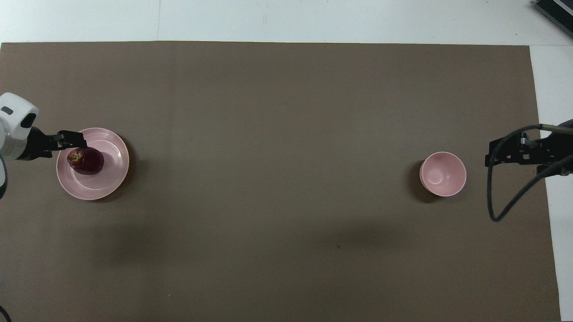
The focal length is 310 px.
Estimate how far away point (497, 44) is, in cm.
93.1
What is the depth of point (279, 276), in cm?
84.0
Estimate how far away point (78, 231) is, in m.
0.839
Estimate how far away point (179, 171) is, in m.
0.871
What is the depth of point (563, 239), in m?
0.857
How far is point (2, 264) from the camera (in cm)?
82.3
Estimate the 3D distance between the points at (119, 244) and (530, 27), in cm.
137.6
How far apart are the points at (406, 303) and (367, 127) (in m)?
0.496
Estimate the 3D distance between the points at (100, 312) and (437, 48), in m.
1.213
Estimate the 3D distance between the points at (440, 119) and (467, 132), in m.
0.088
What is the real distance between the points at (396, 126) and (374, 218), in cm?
27.7
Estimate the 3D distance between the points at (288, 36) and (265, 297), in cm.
75.9
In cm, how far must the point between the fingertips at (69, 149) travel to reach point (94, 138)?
9.6
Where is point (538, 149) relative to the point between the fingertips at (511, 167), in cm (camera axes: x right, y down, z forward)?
-3.2, -2.8, -9.5
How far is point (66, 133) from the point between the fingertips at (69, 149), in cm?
11.9
